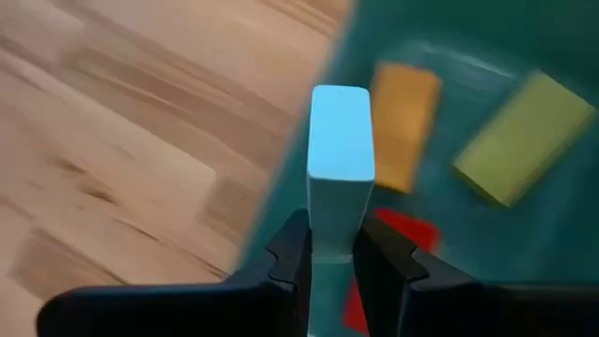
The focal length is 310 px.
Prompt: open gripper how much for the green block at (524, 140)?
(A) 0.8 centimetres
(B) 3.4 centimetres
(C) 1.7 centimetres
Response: (B)

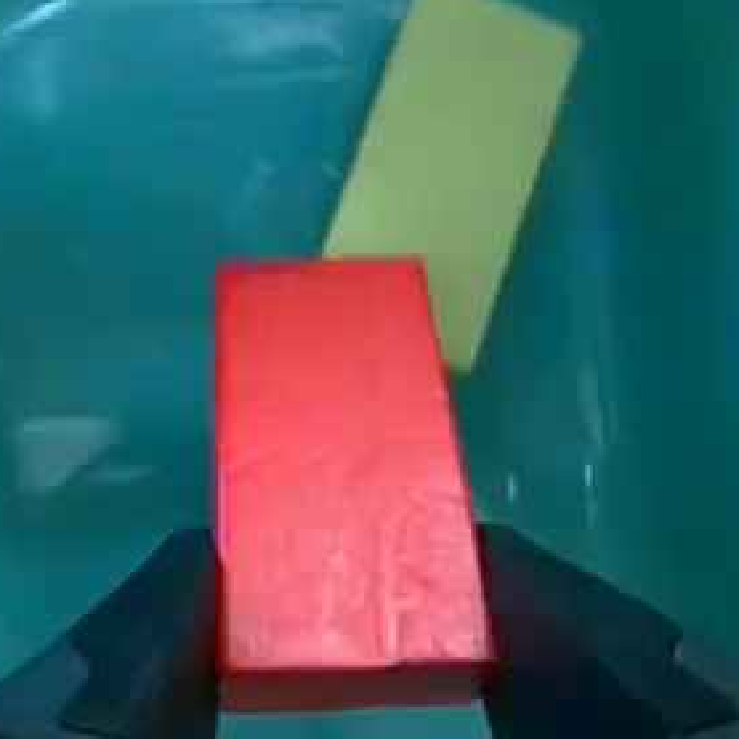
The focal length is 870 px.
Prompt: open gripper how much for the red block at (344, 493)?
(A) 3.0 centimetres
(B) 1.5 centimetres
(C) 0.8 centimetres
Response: (A)

